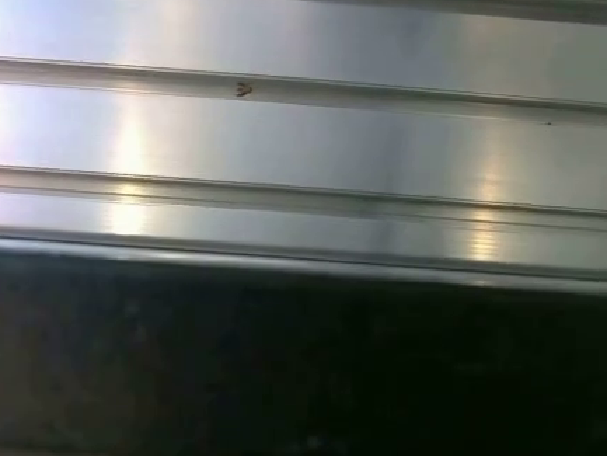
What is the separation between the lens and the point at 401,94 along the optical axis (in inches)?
8.23

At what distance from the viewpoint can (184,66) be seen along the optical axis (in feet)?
0.67

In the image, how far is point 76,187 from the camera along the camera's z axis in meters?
0.19

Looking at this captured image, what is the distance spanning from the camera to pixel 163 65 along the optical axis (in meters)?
0.20

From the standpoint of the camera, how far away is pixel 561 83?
8.31 inches

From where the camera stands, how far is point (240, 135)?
0.20m

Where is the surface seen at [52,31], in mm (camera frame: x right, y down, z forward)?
(-92, -72, 203)

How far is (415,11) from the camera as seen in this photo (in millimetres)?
213

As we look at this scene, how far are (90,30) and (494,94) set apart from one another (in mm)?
149

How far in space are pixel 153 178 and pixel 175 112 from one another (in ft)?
0.08

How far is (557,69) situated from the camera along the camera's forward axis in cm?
21.2

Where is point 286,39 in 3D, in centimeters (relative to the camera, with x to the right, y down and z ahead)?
(-0.6, -6.9, 20.9)

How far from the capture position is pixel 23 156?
0.19 m

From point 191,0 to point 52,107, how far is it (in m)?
0.06

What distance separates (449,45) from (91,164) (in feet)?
0.45

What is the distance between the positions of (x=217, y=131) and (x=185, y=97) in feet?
0.06

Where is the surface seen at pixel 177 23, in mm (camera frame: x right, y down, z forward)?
(-47, -75, 207)

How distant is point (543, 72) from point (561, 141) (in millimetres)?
27
